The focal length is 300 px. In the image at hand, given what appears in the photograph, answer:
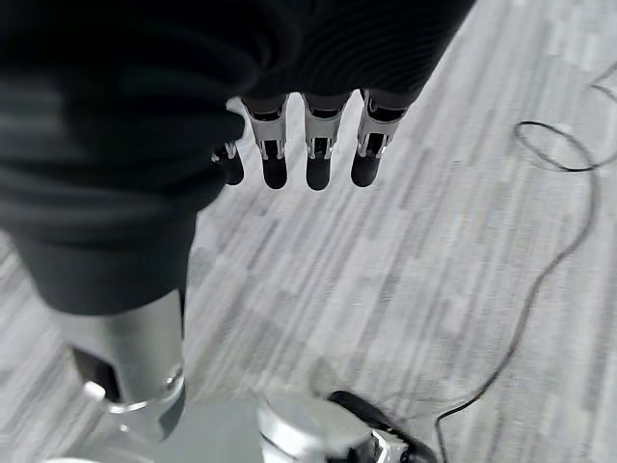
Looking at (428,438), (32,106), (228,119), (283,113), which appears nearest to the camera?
(32,106)

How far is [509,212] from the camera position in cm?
66.2

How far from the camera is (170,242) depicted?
66 mm

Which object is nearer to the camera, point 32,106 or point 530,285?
point 32,106

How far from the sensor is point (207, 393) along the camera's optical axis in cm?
56.1

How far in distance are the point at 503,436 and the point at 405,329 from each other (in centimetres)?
24.3

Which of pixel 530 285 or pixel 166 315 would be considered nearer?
pixel 166 315

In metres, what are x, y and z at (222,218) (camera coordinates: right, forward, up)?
(-0.154, 0.656, 0.060)

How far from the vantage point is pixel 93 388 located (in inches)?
2.86

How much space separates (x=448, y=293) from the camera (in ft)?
2.008

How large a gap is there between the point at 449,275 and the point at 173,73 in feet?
2.200

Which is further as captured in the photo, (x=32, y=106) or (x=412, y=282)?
(x=412, y=282)

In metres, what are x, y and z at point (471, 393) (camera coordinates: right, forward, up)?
(0.330, 0.561, -0.271)

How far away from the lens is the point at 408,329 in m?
0.593

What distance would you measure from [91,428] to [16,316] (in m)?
0.263

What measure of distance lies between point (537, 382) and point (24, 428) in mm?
943

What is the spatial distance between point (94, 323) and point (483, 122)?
34.89 inches

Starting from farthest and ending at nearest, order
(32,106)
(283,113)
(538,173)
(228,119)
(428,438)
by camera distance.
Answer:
(538,173), (428,438), (283,113), (228,119), (32,106)

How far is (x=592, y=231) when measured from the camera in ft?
2.139

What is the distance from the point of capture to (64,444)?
1.758ft

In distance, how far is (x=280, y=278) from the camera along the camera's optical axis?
0.619 meters

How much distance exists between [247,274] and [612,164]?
0.883m

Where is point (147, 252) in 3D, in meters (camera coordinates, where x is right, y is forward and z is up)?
(-0.029, 0.061, -0.001)
